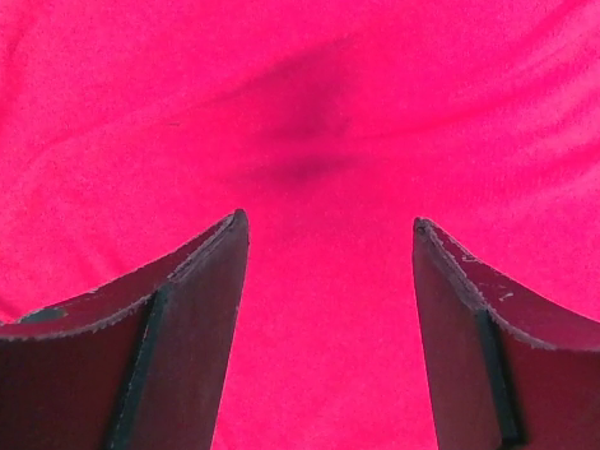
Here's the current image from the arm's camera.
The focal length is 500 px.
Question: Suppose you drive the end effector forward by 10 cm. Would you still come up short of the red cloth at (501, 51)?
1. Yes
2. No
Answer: 1

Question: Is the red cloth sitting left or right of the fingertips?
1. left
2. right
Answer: 2

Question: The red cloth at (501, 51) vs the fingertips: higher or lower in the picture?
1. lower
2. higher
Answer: 2

